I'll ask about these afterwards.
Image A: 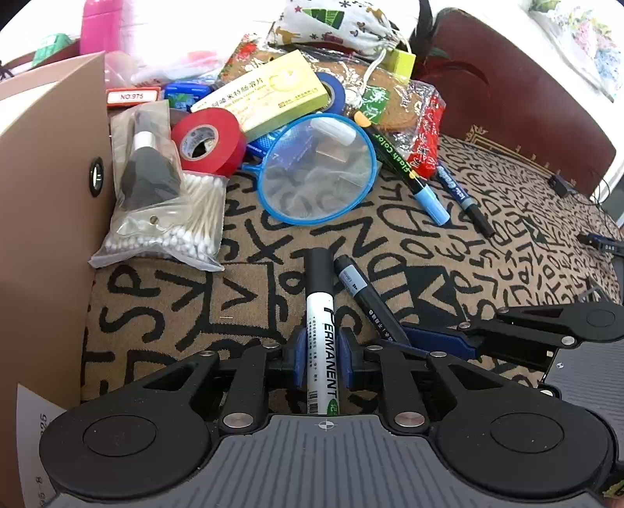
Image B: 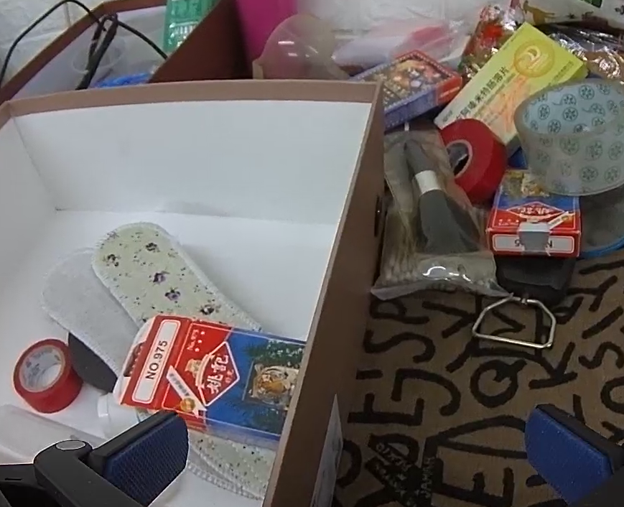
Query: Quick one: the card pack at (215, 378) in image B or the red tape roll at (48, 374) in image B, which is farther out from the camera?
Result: red tape roll
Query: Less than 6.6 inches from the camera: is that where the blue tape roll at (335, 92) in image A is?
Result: No
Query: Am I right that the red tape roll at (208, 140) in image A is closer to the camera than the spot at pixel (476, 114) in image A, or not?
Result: Yes
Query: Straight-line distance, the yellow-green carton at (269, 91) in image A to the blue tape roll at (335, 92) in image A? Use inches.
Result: 2.6
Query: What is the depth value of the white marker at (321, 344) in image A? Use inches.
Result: 5.4
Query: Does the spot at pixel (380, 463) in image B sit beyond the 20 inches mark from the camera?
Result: No
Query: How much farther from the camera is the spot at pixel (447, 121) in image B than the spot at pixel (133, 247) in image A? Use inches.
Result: 11.5
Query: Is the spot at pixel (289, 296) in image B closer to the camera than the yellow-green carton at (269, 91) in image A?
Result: No
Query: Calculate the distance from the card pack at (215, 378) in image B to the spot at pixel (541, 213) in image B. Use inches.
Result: 9.1
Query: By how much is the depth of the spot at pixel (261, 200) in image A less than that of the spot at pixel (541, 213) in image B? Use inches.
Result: 4.1
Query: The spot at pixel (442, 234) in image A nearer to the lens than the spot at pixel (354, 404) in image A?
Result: No
